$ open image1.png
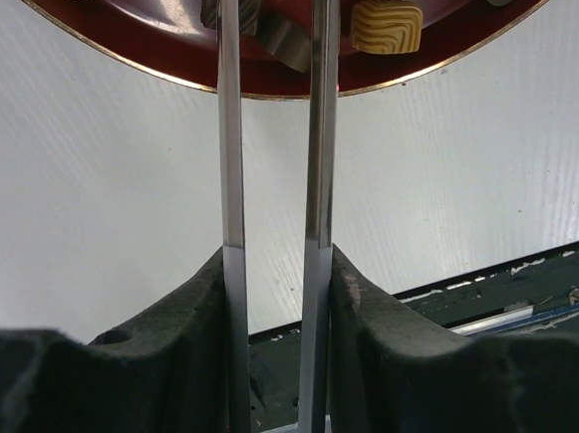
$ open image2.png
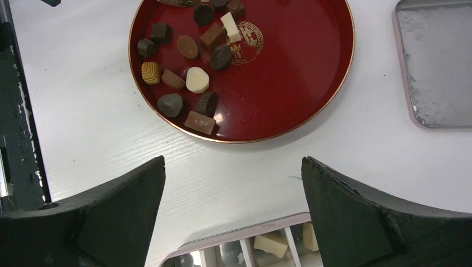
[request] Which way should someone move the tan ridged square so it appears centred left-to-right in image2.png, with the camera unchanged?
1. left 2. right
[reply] 2
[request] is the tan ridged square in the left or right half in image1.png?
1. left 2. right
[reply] 2
